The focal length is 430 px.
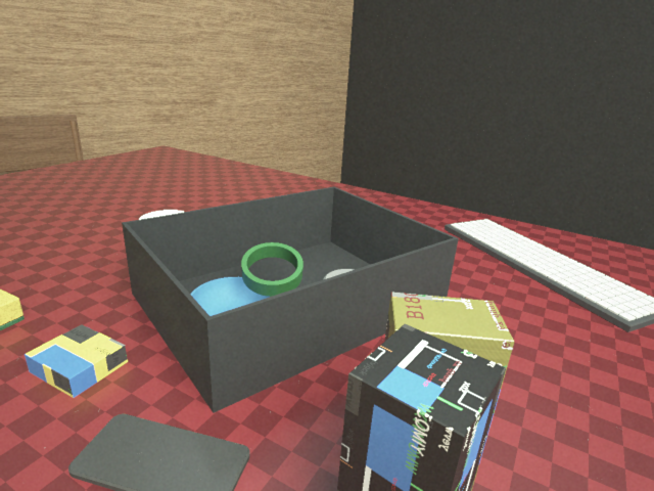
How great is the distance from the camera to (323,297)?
515 millimetres

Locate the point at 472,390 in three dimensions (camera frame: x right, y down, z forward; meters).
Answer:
(0.088, 0.087, 0.262)

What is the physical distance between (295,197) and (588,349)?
1.729 feet

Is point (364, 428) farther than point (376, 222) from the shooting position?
No

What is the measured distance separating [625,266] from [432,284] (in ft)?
1.665

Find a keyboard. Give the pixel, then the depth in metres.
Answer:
[560,274], 0.796 metres

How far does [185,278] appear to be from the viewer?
2.385ft

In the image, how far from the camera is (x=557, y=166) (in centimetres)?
249.5

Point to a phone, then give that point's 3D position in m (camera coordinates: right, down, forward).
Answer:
(158,458), at (-0.158, 0.200, 0.408)

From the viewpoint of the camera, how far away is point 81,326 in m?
0.554

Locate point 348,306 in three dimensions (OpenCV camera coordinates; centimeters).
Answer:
(2.8, 7.7, 55.1)

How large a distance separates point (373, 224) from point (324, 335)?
0.303 metres

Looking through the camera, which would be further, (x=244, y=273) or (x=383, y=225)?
(x=383, y=225)

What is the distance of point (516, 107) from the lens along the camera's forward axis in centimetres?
261.5

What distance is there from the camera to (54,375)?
1.583ft

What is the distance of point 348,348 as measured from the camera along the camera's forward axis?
583 mm

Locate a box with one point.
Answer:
[76, 359]

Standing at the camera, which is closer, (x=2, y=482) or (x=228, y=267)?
(x=2, y=482)

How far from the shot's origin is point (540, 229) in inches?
41.55

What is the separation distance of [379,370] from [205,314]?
221 millimetres
